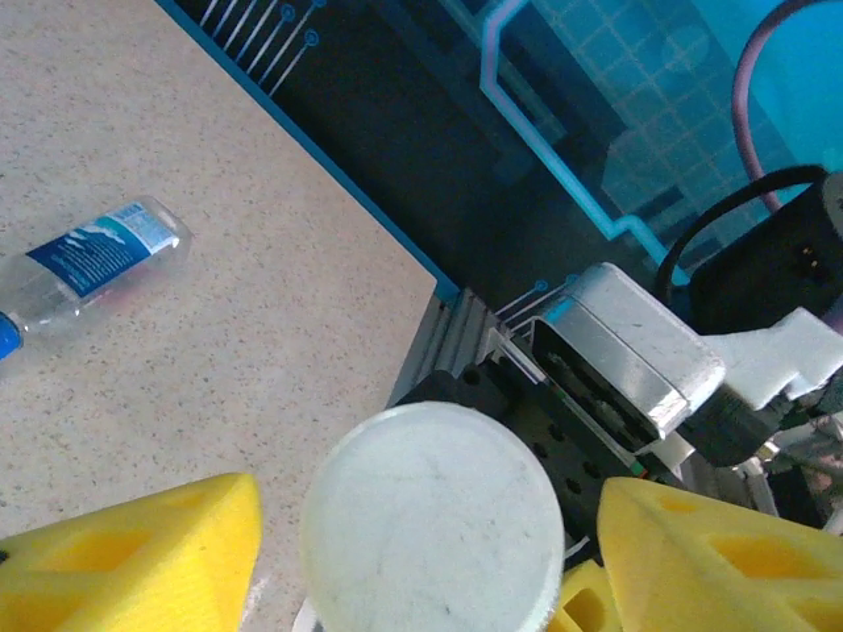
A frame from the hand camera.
Input: Does moving the blue-label bottle at pixel x=92, y=257 a short way to the left in the image take it farther from the white cap at pixel x=435, y=520?
Output: Yes.
Input: Rotate the picture so its right edge becomes the top. Is the blue-label bottle at pixel x=92, y=257 now above or below the white cap at pixel x=435, y=520?
Output: Below.
Input: Trimming the picture strip by strip from its bottom, does the white cap at pixel x=435, y=520 survive longer than the blue-label bottle at pixel x=92, y=257?
Output: No.
